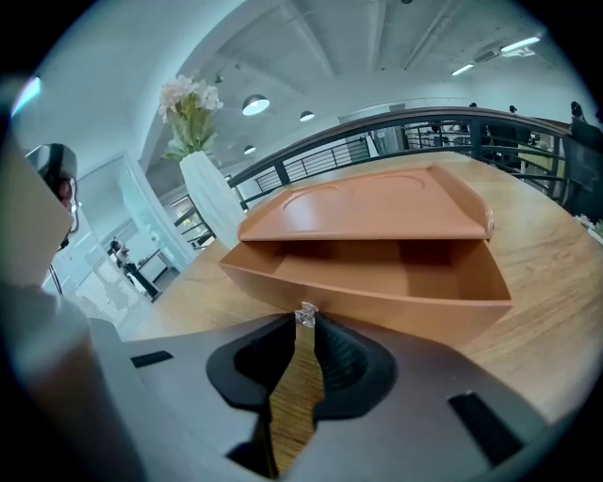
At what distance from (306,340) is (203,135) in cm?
35.2

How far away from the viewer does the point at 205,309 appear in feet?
0.657

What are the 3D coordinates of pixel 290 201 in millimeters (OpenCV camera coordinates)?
(-22, -65, 223)

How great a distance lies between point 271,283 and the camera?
0.412ft

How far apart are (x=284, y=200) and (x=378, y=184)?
0.149 m

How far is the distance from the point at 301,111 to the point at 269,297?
230.82 inches

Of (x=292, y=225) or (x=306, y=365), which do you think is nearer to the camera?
(x=306, y=365)

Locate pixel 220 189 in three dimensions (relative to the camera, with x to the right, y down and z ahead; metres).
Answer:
(-0.149, -0.094, 0.225)

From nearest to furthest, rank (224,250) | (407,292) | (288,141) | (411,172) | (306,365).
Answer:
1. (306,365)
2. (407,292)
3. (411,172)
4. (224,250)
5. (288,141)

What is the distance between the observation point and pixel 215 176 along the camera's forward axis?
8.51 inches

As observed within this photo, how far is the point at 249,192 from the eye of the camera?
18.684ft

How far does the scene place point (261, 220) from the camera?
203mm

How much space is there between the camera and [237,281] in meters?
0.156

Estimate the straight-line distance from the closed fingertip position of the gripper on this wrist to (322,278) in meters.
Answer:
0.069

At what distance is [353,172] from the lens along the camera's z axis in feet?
1.913

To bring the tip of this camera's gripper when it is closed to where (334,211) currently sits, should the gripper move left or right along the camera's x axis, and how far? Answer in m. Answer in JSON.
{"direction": "right", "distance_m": 0.038}

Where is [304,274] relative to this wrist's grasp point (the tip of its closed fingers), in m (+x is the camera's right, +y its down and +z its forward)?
(0.008, -0.011, 0.074)

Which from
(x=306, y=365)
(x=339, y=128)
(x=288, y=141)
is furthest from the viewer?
(x=288, y=141)

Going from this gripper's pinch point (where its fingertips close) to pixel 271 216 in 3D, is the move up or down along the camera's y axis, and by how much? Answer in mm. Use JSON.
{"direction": "up", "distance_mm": 89}

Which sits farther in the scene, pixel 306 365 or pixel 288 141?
pixel 288 141

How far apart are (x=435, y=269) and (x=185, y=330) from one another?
0.357 m

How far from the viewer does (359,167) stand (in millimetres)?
639

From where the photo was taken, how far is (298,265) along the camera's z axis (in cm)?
20.1

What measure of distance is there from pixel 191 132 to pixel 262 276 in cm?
26.7

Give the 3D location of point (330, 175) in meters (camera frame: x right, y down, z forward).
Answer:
(0.135, -0.345, 0.691)

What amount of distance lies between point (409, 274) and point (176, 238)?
2.843m

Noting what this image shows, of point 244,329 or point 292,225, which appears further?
point 292,225
